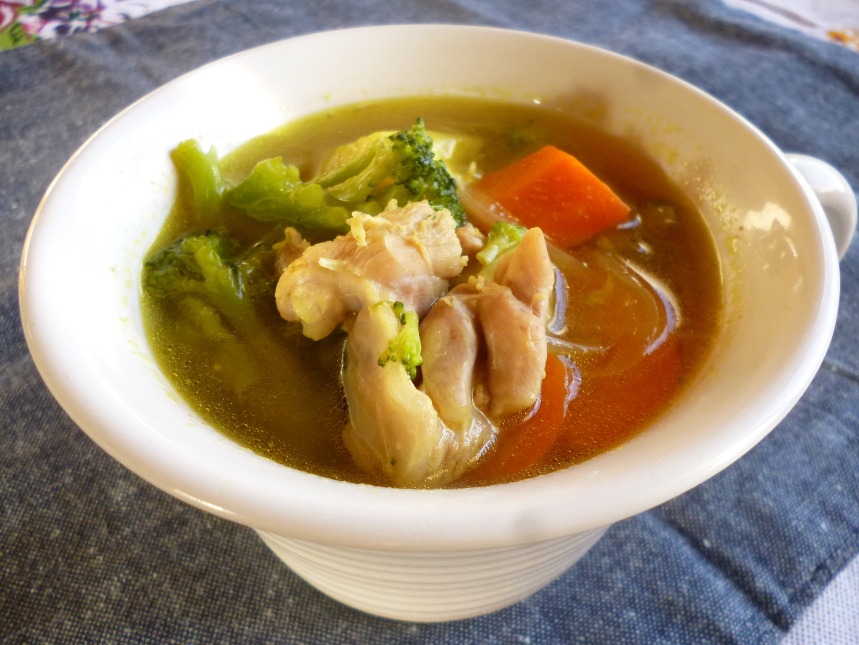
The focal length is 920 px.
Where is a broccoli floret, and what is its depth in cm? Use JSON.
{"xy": [353, 182], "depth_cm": 20.0}
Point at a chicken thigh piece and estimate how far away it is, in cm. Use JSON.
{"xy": [493, 332], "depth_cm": 16.7}
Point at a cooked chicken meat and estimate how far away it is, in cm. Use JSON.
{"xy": [451, 337], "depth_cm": 16.4}
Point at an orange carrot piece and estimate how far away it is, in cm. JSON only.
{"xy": [555, 195], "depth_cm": 20.9}
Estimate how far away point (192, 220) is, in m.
0.20
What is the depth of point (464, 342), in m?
0.16
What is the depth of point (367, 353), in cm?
16.2
